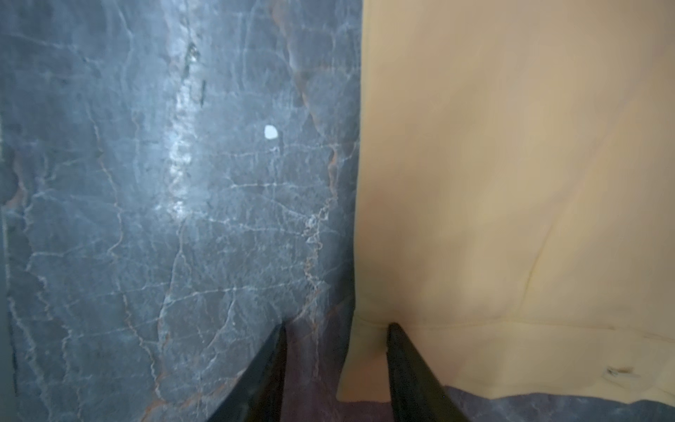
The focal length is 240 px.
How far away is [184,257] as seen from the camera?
0.289 feet

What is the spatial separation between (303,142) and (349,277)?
56mm

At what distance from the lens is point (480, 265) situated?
0.111 metres

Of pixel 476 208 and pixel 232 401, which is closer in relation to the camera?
pixel 232 401

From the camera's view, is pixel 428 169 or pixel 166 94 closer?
pixel 166 94

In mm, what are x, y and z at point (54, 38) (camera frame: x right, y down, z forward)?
(-81, -45, 68)

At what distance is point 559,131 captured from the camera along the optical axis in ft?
0.333

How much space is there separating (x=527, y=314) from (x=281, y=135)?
147mm

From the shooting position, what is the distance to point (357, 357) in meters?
0.113

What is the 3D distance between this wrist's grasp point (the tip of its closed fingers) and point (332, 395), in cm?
4.1

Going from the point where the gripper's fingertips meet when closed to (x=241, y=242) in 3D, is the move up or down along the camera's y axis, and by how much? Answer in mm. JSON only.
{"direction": "up", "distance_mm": 38}

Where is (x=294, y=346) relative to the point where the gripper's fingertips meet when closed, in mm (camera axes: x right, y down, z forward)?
(-18, 7, 10)

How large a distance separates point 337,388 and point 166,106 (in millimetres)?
132

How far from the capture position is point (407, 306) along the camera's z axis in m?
0.111

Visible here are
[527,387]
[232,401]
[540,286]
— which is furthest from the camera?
[527,387]

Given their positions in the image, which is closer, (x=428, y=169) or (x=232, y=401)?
(x=232, y=401)

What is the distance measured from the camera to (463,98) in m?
0.093

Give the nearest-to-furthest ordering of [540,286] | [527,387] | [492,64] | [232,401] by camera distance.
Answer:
[232,401], [492,64], [540,286], [527,387]

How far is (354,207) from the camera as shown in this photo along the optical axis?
0.096m

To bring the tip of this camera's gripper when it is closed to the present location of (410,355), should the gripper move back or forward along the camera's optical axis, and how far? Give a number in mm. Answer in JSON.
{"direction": "back", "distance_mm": 18}

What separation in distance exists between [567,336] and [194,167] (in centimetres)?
20.1

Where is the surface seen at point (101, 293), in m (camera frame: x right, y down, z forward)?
(-0.084, 0.029, 0.085)

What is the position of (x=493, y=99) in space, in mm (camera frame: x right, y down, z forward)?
(64, -40, 95)

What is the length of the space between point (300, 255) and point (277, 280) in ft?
0.044

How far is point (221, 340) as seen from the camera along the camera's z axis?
98 millimetres

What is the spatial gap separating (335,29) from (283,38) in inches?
0.71

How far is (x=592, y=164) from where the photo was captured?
108 mm
